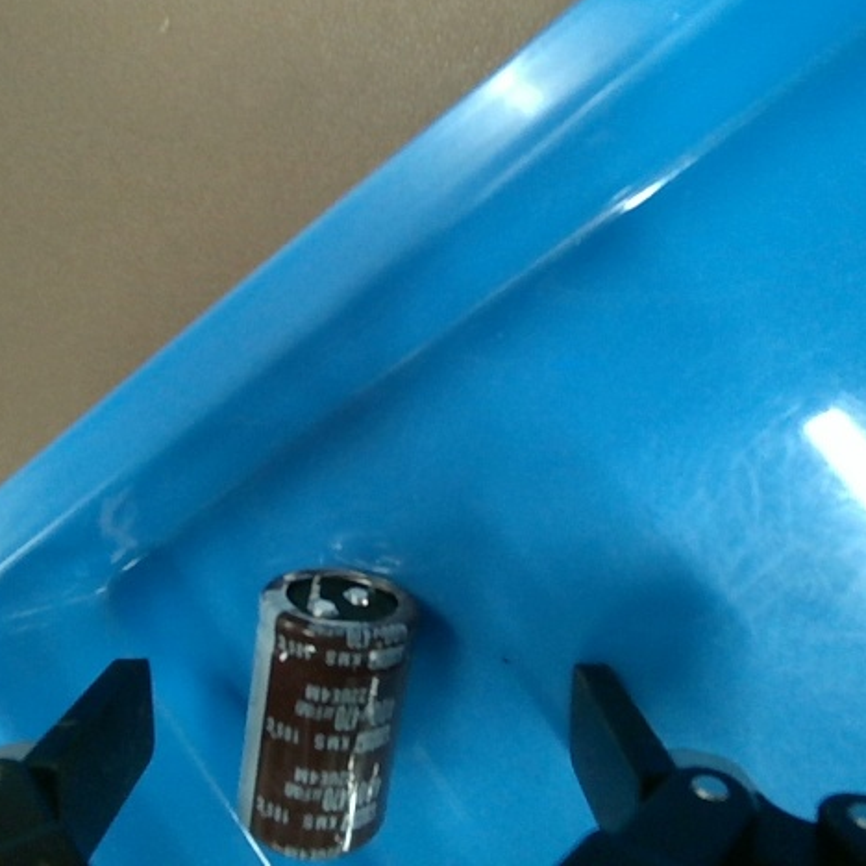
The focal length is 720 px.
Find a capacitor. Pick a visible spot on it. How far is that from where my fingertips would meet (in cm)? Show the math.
Where the fingertips would meet: pixel (362, 701), depth ≈ 16.4 cm
Capacitor: pixel (334, 626), depth ≈ 12.6 cm
Forward = object depth − fingertip depth = 12.6 − 16.4 = -3.8 cm
Right of the fingertips ≈ -0.3 cm
Down from the fingertips ≈ -2.8 cm
Distance = √(forward² + right² + down²) = √((-3.8)² + (-0.3)² + (-2.8)²) = 4.7 cm
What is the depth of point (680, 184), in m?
0.125
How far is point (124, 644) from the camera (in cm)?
16.2
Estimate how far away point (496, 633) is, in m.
0.144
